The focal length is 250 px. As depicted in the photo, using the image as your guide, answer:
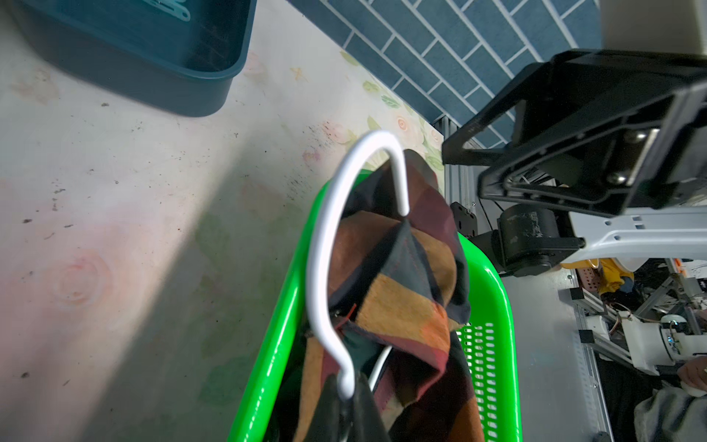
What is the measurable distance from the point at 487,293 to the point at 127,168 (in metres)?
0.372

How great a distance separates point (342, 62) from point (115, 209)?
37.3 centimetres

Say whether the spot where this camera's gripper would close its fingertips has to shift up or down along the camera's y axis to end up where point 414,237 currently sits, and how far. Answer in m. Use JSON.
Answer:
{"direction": "up", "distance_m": 0.050}

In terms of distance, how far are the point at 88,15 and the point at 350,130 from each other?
0.279 metres

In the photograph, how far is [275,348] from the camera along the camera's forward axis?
141mm

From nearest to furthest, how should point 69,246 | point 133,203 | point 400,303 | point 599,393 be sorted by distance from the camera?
point 400,303 → point 69,246 → point 133,203 → point 599,393

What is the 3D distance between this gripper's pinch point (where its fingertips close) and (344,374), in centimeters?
0.8

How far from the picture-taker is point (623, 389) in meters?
0.753

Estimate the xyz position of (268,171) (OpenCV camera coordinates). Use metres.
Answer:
(-0.085, -0.067, 0.273)

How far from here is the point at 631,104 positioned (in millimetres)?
114

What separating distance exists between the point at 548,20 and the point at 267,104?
46.3cm

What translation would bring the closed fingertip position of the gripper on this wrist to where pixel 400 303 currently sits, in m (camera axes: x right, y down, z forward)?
(0.032, -0.014, 0.049)

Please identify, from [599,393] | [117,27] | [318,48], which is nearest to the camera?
[117,27]

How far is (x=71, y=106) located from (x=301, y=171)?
0.633ft

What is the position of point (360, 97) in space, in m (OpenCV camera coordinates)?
(0.024, -0.217, 0.411)

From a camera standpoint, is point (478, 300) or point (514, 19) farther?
point (514, 19)

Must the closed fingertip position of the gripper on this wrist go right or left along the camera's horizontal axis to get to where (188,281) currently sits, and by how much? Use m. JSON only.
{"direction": "left", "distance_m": 0.130}

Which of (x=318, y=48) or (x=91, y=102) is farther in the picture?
(x=318, y=48)

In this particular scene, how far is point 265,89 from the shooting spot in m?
0.301

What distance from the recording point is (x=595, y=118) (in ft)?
0.383

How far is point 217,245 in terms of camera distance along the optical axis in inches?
8.85

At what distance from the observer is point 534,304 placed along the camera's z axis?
54.1 centimetres

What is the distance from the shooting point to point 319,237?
0.237 feet

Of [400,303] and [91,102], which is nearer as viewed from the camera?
[400,303]

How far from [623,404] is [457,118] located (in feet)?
3.017

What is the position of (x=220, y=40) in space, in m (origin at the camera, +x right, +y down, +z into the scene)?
(-0.141, -0.207, 0.279)

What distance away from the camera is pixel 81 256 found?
0.175 meters
